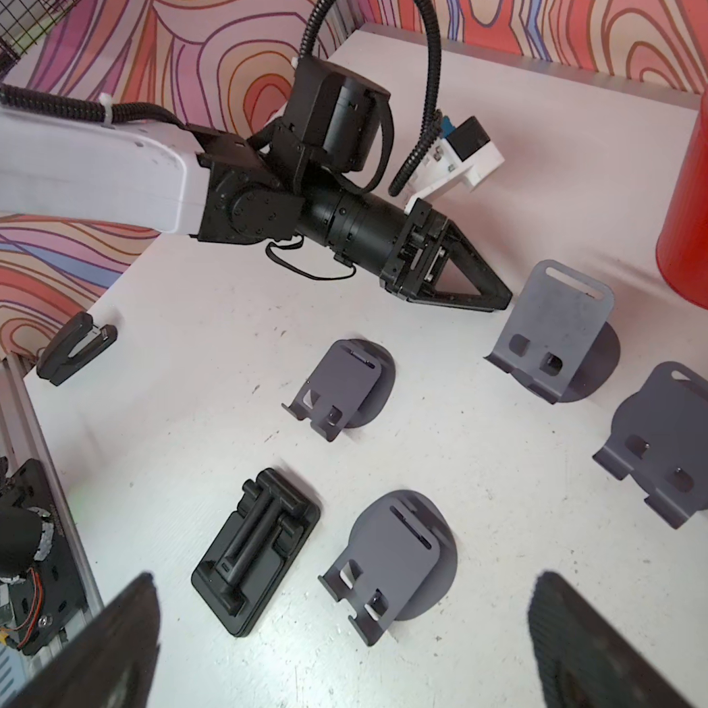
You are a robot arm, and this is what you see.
How far ahead, along the approach direction, is the grey sheet-metal phone stand located at (688,441) from the gripper fingers? Tell me briefly. -> Around 15.4 centimeters forward.
need to line the fingers up with the grey sheet-metal phone stand located at (688,441), which way, left or right? Tell me briefly. -> Right, no doubt.
